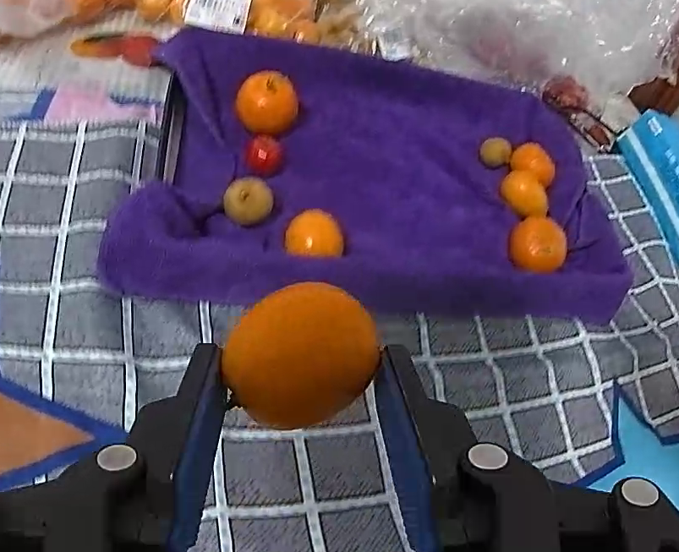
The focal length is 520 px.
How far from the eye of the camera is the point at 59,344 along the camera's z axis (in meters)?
0.227

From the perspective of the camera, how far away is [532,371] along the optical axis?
315 mm

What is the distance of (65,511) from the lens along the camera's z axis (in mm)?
61

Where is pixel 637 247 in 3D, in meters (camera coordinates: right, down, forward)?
(0.272, -0.020, 0.419)

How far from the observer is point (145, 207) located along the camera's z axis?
245mm

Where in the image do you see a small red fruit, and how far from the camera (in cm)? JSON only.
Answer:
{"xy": [265, 154], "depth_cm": 31.8}

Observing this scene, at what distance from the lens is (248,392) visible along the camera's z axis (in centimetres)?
10.6

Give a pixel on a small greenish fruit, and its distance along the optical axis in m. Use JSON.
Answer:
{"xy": [496, 151], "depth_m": 0.400}

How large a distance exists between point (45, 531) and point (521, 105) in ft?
1.536

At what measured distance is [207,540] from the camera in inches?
7.95

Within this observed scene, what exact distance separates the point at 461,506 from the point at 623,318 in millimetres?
360

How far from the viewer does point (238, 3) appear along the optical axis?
1.265ft

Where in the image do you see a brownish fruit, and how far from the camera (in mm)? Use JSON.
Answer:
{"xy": [249, 199], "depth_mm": 287}

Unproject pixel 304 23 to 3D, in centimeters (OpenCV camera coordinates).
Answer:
(-2.8, -21.9, 41.4)

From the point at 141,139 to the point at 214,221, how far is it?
0.082 metres

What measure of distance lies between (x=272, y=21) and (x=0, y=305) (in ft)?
1.006

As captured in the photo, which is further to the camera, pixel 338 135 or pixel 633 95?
pixel 633 95

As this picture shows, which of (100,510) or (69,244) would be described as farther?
(69,244)

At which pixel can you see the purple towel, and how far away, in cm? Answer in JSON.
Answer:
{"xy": [376, 181], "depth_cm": 35.8}

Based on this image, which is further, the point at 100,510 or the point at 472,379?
the point at 472,379

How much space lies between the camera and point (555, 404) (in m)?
0.307
